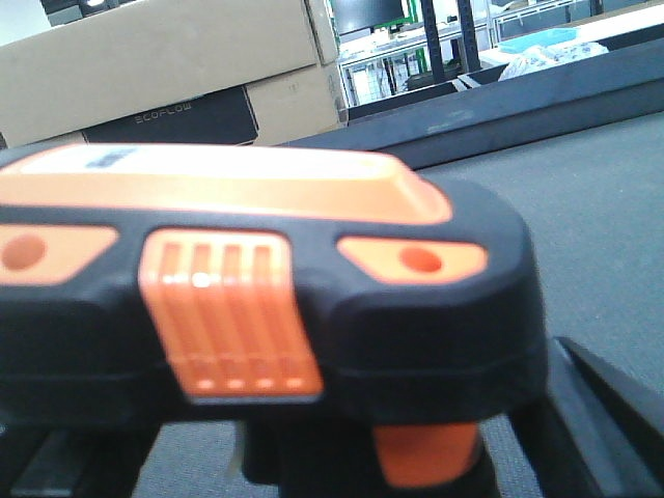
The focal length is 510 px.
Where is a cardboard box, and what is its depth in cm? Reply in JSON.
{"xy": [135, 57], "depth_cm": 70.2}
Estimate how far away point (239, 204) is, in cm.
7.5
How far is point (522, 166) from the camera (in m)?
0.588
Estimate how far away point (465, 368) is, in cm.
6.4
